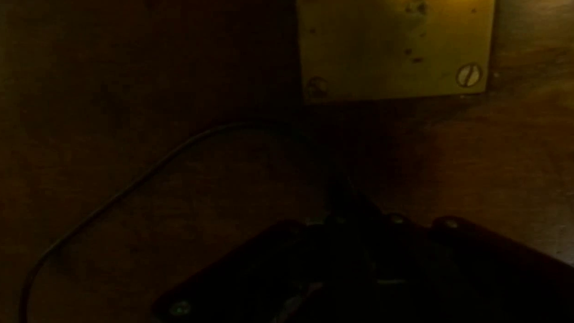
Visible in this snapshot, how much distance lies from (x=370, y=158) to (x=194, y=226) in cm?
10.1

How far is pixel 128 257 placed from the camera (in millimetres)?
196

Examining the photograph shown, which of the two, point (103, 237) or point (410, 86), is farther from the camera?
point (103, 237)

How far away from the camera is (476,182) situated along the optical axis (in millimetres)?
158

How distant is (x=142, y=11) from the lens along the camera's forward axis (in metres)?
0.151

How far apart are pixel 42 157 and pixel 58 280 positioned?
8.1 cm

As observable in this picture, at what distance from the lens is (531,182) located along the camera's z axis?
6.13 inches

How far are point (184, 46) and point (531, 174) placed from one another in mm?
169

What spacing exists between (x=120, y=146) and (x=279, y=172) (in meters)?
0.083

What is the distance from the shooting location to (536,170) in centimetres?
15.4

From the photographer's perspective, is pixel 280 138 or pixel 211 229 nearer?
pixel 280 138

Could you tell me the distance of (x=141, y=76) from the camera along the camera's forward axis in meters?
0.160

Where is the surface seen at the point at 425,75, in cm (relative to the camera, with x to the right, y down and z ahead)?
(6.0, -3.7, 14.5)

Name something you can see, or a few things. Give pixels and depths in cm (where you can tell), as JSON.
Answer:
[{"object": "brass plate", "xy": [394, 50], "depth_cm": 14.3}, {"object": "cable", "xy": [100, 210]}]

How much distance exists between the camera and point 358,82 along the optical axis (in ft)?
0.490

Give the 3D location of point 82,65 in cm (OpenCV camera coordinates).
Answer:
(-9.8, -4.6, 16.1)

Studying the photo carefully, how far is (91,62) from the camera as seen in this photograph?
0.161 meters

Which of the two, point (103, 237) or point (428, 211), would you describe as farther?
point (103, 237)
